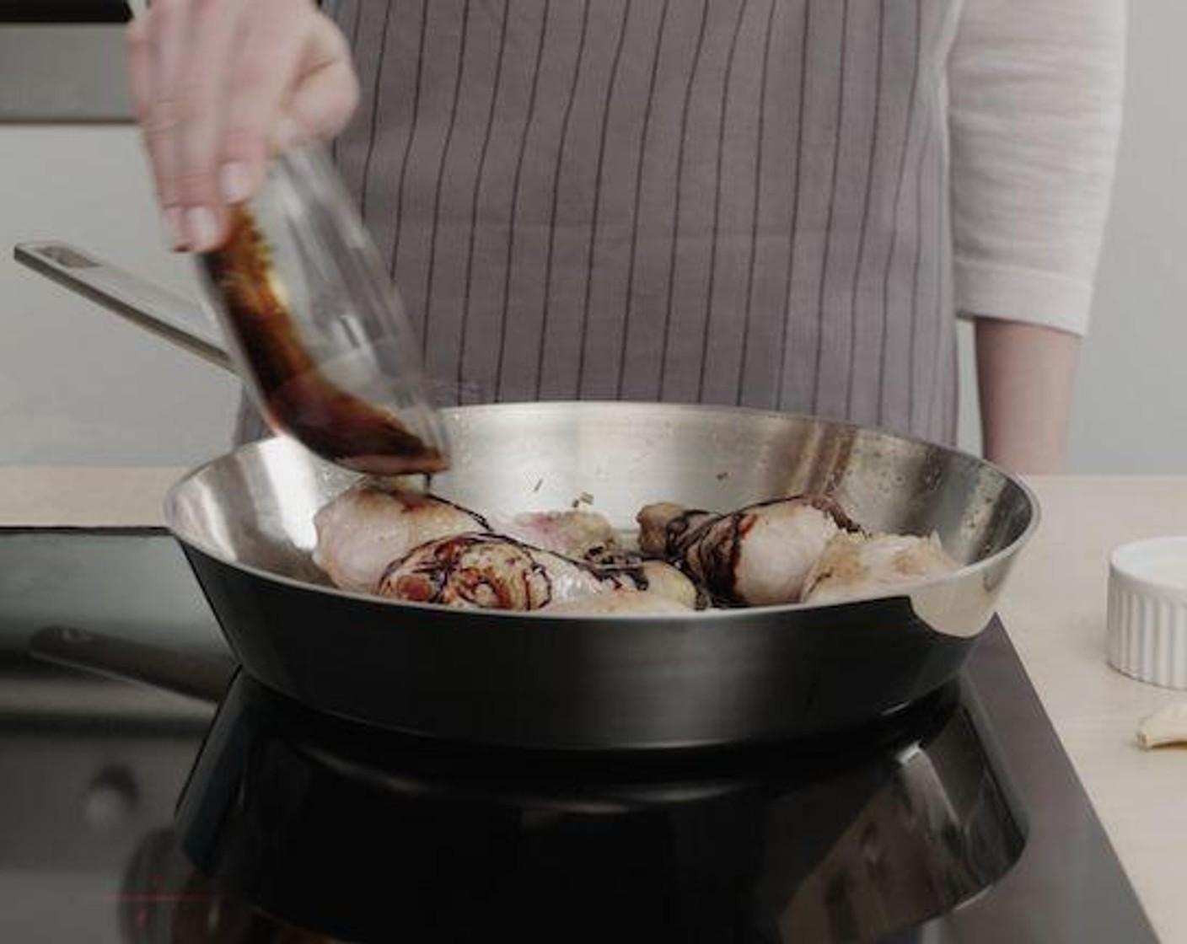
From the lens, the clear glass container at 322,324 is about one hundred centimetres away.
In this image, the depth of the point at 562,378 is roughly one hundred forty-eight centimetres.
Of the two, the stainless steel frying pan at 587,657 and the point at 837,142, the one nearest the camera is the stainless steel frying pan at 587,657.
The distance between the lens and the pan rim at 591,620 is eighty-nine centimetres.
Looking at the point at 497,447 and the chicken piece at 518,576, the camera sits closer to the chicken piece at 518,576.
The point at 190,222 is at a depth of ninety-six centimetres.
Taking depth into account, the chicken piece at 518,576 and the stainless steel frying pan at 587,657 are seven centimetres apart.
